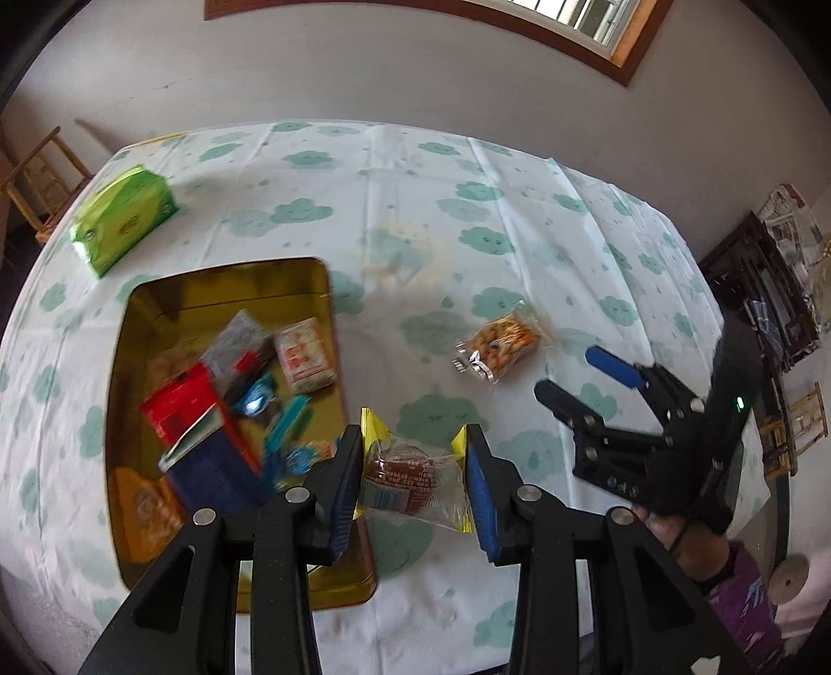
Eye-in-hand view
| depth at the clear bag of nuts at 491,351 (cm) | 26 |
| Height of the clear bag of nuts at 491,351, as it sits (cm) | 2 |
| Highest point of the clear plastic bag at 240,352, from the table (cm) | 3 |
